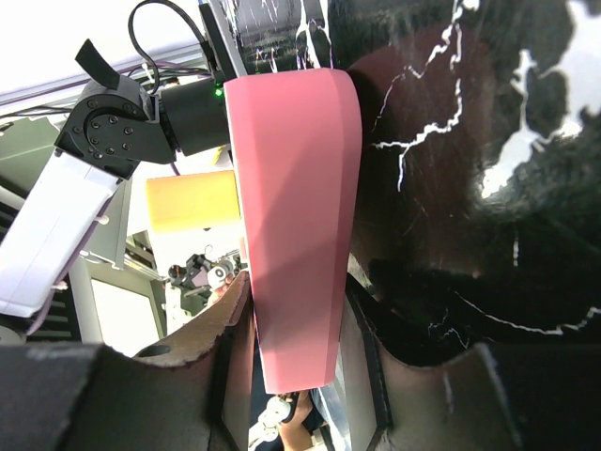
To grasp the pink block at x=295, y=121, the gripper must open about 3 cm.
Between the yellow block at x=176, y=196 and the pink block at x=295, y=121, the one that comes first in depth is the pink block.
